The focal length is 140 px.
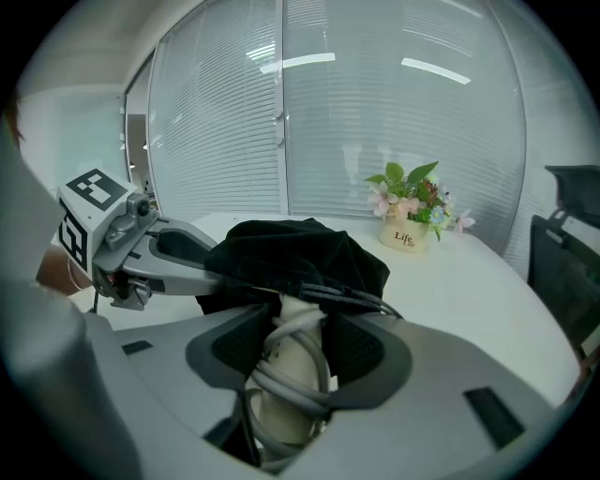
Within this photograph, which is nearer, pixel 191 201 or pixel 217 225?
pixel 217 225

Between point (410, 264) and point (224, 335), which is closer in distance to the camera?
point (224, 335)

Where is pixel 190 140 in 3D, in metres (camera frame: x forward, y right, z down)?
(0.538, -0.583, -0.505)

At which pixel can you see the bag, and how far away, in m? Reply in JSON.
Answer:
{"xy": [280, 252], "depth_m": 0.095}

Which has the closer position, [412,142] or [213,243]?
[213,243]

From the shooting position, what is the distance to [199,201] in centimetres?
67.8

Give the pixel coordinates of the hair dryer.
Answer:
[280, 402]

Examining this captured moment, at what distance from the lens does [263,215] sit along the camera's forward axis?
1.884 ft

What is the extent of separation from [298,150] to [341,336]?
536mm

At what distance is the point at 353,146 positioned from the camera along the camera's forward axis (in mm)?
412

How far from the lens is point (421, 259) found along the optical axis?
0.880ft

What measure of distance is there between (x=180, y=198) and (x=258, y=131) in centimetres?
67.6

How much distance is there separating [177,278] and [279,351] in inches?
4.26

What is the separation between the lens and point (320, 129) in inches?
16.23

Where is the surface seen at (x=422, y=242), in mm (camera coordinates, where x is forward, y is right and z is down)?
(271, 282, 14)

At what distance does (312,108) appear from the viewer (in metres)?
0.38

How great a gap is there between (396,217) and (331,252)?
267 mm

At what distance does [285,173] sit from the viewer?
1.625ft

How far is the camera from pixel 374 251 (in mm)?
311
